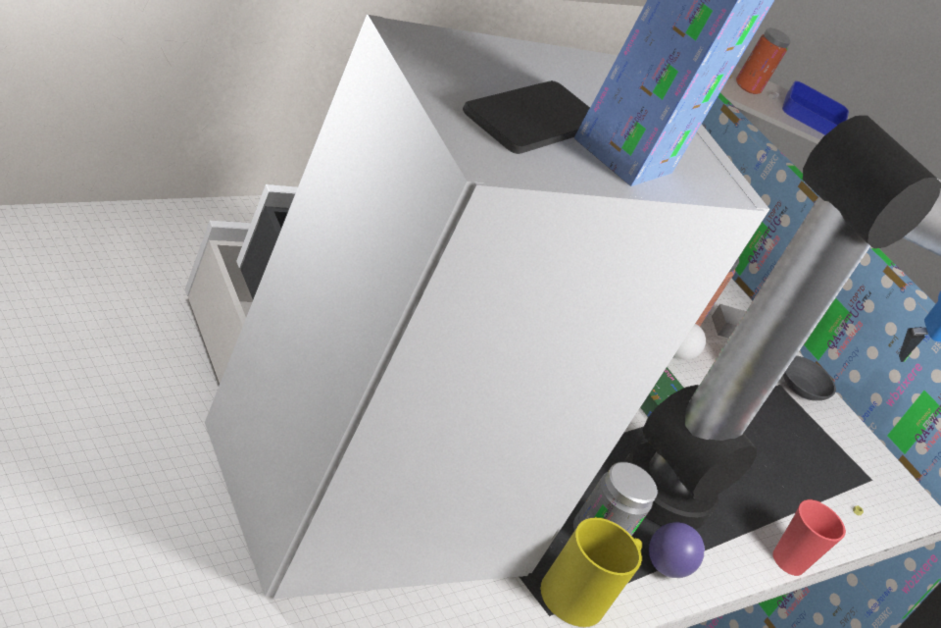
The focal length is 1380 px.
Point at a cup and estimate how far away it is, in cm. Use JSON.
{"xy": [808, 537], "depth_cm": 173.7}
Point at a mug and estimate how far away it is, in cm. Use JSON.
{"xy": [584, 581], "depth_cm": 152.3}
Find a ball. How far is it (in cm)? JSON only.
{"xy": [676, 549], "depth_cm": 164.4}
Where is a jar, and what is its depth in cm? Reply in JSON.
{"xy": [620, 497], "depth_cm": 161.2}
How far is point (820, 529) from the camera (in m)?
1.791
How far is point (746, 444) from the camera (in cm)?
169.6
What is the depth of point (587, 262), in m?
1.236
